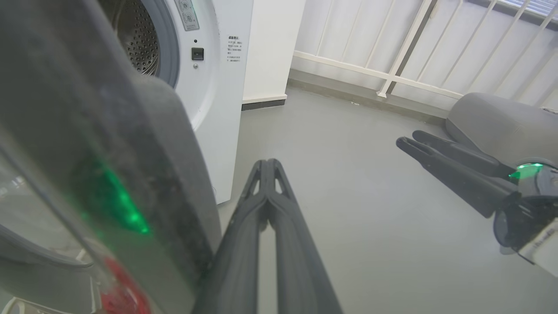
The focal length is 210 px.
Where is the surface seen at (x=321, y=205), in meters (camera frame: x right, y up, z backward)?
(0.160, -0.198, -0.773)

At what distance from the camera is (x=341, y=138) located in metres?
1.162

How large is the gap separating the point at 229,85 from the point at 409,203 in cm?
84.5

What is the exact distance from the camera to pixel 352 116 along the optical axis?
4.588 ft

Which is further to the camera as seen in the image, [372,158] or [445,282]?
[372,158]

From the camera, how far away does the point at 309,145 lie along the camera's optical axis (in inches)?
41.64

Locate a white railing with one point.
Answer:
[405,48]

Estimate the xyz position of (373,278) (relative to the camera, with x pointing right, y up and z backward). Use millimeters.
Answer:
(277, -363, -599)

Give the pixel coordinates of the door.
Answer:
(66, 109)

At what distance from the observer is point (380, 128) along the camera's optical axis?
134.2 centimetres

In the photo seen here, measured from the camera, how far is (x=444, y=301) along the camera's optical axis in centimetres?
58.1

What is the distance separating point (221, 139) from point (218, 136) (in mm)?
11

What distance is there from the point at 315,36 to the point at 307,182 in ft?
4.466

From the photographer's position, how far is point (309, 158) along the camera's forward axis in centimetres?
97.4

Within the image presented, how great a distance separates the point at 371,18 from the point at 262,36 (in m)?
1.133

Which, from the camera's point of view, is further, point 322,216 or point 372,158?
point 372,158

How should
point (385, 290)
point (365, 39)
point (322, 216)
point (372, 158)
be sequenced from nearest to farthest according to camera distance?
point (385, 290), point (322, 216), point (372, 158), point (365, 39)

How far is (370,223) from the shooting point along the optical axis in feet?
2.463

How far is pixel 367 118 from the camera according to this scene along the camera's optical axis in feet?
4.661
